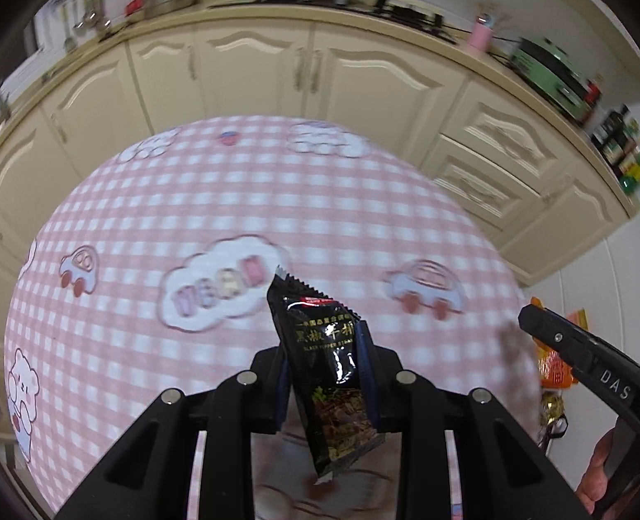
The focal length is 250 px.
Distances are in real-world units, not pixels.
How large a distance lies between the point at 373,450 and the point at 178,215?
22.2 cm

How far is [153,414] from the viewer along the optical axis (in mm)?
51

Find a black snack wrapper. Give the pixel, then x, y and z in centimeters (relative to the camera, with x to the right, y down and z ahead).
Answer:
(336, 386), at (0.7, 5.2, 9.6)

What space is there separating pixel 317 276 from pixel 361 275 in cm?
3.1

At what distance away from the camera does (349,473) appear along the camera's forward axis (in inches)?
4.53

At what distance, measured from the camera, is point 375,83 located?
0.543 metres

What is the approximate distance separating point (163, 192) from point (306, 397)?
20.4 cm

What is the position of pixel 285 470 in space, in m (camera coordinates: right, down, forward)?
(-0.022, 0.126, 0.113)

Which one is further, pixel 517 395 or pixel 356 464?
pixel 517 395

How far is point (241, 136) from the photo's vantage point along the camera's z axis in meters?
0.229

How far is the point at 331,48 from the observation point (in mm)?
485

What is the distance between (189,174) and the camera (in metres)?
0.201

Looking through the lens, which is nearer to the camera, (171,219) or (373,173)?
(171,219)

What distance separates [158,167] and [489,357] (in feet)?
1.122

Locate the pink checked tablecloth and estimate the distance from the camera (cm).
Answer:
(206, 196), 19.3 cm

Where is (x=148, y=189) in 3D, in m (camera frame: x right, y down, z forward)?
(-0.160, -0.066, 0.191)

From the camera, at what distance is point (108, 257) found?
158 millimetres

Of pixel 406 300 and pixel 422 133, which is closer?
pixel 406 300

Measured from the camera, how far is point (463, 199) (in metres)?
0.753
